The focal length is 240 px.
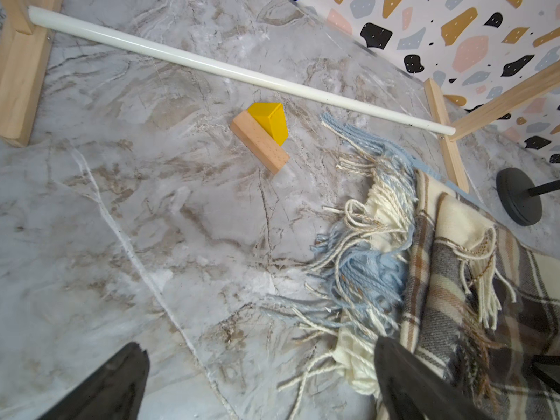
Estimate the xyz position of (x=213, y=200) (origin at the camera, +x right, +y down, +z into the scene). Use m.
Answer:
(-0.069, -0.009, 0.237)

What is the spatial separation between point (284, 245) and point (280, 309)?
0.198 feet

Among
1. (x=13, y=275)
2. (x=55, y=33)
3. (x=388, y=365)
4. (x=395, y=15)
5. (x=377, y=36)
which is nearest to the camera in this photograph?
(x=388, y=365)

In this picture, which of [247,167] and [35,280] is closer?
[35,280]

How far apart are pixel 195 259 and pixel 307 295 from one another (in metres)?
0.122

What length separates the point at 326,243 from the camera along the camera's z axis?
0.277 meters

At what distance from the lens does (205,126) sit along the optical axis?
0.257 meters

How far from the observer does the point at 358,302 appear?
256 millimetres

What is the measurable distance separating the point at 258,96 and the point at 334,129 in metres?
0.113

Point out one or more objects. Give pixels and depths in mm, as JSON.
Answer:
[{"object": "blue fringe", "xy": [365, 268], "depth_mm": 265}, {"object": "blocks", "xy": [262, 132], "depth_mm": 267}]

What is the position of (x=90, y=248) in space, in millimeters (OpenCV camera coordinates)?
(-158, 30, 182)

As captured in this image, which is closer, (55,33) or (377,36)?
(55,33)

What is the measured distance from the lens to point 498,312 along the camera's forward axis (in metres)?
0.340

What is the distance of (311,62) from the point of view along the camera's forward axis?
363 mm

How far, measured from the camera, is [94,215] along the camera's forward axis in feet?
0.622

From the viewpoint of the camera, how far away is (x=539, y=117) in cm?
55.6

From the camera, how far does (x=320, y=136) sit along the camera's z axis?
321mm

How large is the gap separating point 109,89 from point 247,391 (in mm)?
299
